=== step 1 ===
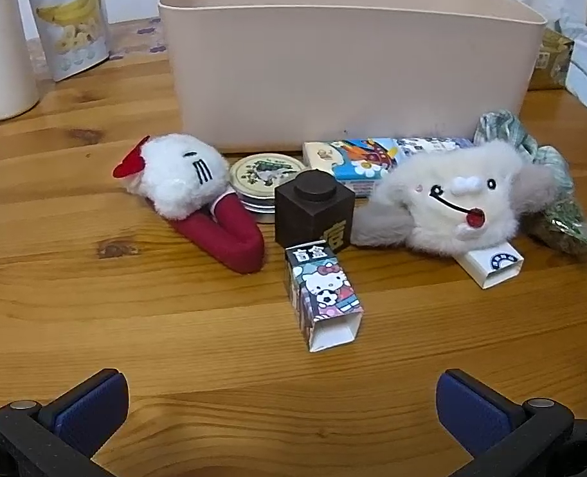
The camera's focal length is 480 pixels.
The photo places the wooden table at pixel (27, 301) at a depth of 248 millimetres.
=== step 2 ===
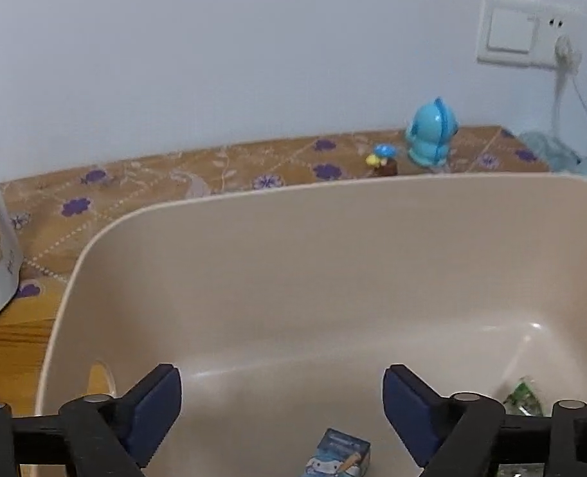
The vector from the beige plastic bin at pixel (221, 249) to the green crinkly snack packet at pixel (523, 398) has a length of 182 millimetres.
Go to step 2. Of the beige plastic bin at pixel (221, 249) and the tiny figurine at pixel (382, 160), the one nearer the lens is the beige plastic bin.
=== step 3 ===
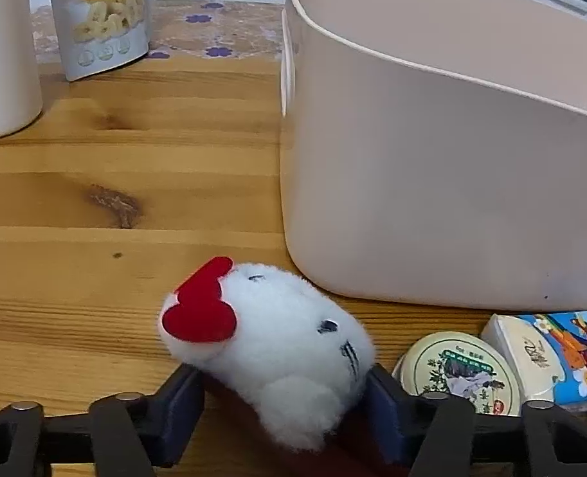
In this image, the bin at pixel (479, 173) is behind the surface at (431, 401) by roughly 48 millimetres.
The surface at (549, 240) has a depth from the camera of 173 millimetres.
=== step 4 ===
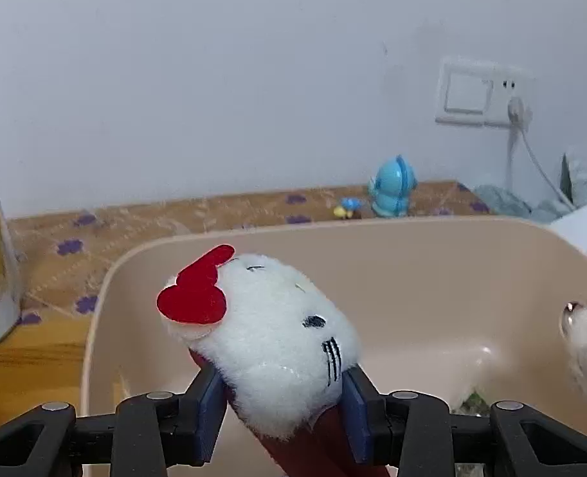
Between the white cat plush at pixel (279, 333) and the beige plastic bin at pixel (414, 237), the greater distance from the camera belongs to the beige plastic bin.
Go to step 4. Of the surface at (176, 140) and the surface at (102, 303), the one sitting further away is the surface at (176, 140).
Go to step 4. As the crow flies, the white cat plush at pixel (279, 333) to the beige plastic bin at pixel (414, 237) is 191 millimetres.
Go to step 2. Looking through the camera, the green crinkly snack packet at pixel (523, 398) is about 232 millimetres away.
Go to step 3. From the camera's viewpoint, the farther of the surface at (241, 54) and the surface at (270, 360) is the surface at (241, 54).
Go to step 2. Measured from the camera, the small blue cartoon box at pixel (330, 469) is 212 millimetres away.
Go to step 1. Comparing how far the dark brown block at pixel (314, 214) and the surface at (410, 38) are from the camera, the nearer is the dark brown block at pixel (314, 214).
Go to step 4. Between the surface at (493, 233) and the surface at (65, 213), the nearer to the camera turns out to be the surface at (493, 233).
